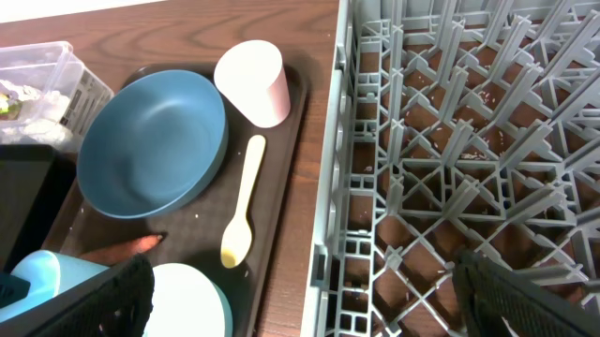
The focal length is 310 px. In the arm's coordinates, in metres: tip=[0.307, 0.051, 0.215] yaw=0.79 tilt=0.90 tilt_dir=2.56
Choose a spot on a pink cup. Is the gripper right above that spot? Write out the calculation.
Pink cup: pixel (250, 80)
Where the gripper would land: (352, 300)
Error right in the picture: about -0.088 m
Error up in the picture: about 0.215 m
Picture right, in the arm's axes = (cos(yaw), sin(yaw)) = (cos(0.79), sin(0.79)) = (0.704, 0.710)
Picture up, in the arm's axes = (-sin(yaw), cos(yaw)) = (-0.710, 0.704)
Move = error right * picture right + error up * picture up = -0.088 * (0.704, 0.710) + 0.215 * (-0.710, 0.704) = (-0.215, 0.089) m
Target = tip + move = (0.307, 0.051) + (-0.215, 0.089) = (0.092, 0.140) m
Length of the move = sqrt((-0.215)^2 + 0.089^2) = 0.233 m
Lined up (within 0.02 m)? 0.233 >= 0.02, so no
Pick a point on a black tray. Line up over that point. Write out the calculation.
Black tray: pixel (194, 225)
Where the gripper would land: (352, 300)
Error right in the picture: about -0.179 m
Error up in the picture: about 0.081 m
Picture right, in the arm's axes = (cos(yaw), sin(yaw)) = (cos(0.79), sin(0.79)) = (0.704, 0.710)
Picture up, in the arm's axes = (-sin(yaw), cos(yaw)) = (-0.710, 0.704)
Move = error right * picture right + error up * picture up = -0.179 * (0.704, 0.710) + 0.081 * (-0.710, 0.704) = (-0.184, -0.070) m
Target = tip + move = (0.307, 0.051) + (-0.184, -0.070) = (0.123, -0.019) m
Length of the move = sqrt((-0.184)^2 + (-0.070)^2) = 0.197 m
Lined up already (within 0.02 m)? 0.197 >= 0.02, so no
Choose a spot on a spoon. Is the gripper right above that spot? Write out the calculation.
Spoon: pixel (236, 241)
Where the gripper would land: (352, 300)
Error right in the picture: about -0.121 m
Error up in the picture: about 0.059 m
Picture right, in the arm's axes = (cos(yaw), sin(yaw)) = (cos(0.79), sin(0.79)) = (0.704, 0.710)
Picture up, in the arm's axes = (-sin(yaw), cos(yaw)) = (-0.710, 0.704)
Move = error right * picture right + error up * picture up = -0.121 * (0.704, 0.710) + 0.059 * (-0.710, 0.704) = (-0.127, -0.044) m
Target = tip + move = (0.307, 0.051) + (-0.127, -0.044) = (0.180, 0.007) m
Length of the move = sqrt((-0.127)^2 + (-0.044)^2) = 0.134 m
Lined up (within 0.02 m)? 0.134 >= 0.02, so no
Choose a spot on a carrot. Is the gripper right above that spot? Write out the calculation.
Carrot: pixel (113, 254)
Where the gripper would land: (352, 300)
Error right in the picture: about -0.264 m
Error up in the picture: about 0.046 m
Picture right, in the arm's axes = (cos(yaw), sin(yaw)) = (cos(0.79), sin(0.79)) = (0.704, 0.710)
Picture up, in the arm's axes = (-sin(yaw), cos(yaw)) = (-0.710, 0.704)
Move = error right * picture right + error up * picture up = -0.264 * (0.704, 0.710) + 0.046 * (-0.710, 0.704) = (-0.219, -0.155) m
Target = tip + move = (0.307, 0.051) + (-0.219, -0.155) = (0.088, -0.104) m
Length of the move = sqrt((-0.219)^2 + (-0.155)^2) = 0.268 m
Lined up (within 0.02 m)? 0.268 >= 0.02, so no
